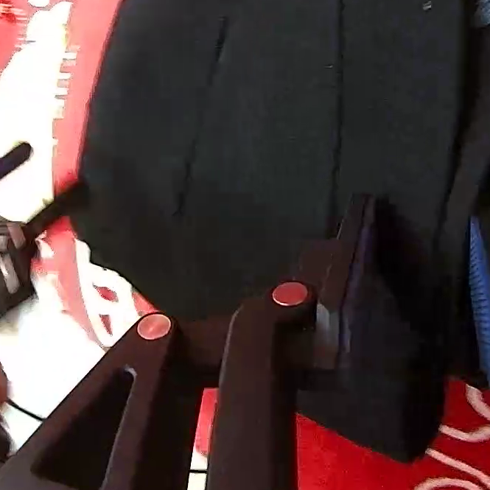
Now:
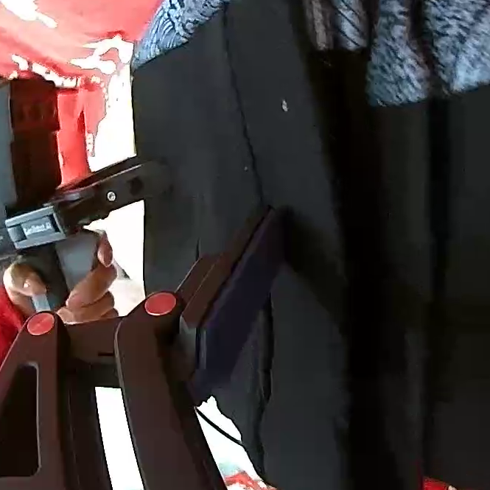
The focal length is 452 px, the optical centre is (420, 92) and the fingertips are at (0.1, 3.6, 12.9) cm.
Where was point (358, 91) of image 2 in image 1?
[471, 13]
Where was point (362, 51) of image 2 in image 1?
out of view
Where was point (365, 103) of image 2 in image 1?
[472, 24]
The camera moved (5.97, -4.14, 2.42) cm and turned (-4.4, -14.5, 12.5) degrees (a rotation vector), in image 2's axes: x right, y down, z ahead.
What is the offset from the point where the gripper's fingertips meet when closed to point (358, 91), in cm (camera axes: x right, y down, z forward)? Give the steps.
In image 1: (471, 13)
Lens distortion: small
Corrected for the turn = (471, 13) rotated by (4.4, 14.5, -12.5) degrees = (570, -52)
Shift in x = 570 - 358 = 212 px
Pixels from centre = 570 - 420 = 150 px
Depth = (focal length * move right - pixels from centre * move ahead) / shift = (452 * 5.97 - 150 * 2.42) / 212 = (2698.44 - 363) / 212 = 2335.44 / 212 = 11.0 cm
Right of the camera = (x - centre x) * depth / focal length = (358 - 420) * 11.0 / 452 = -1.5 cm
Down from the camera = (y - centre y) * depth / focal length = (91 - 92) * 11.0 / 452 = 0.0 cm
Offset = (right, down, depth) - fingertips = (-1.5, 0.0, 11.0) - (0.1, 3.6, 12.9) = (-1.6, -3.6, -1.9) cm
Between the fingers? no
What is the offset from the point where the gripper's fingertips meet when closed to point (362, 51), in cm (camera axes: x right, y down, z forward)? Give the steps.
In image 1: out of view, so can't triangulate
Depth ≈ 11.0 cm
Right of the camera = (x - centre x) * depth / focal length = (362 - 420) * 11.0 / 452 = -1.4 cm
Down from the camera = (y - centre y) * depth / focal length = (51 - 92) * 11.0 / 452 = -1.0 cm
Offset = (right, down, depth) - fingertips = (-1.4, -1.0, 11.0) - (0.1, 3.6, 12.9) = (-1.5, -4.6, -1.9) cm
Between the fingers? no
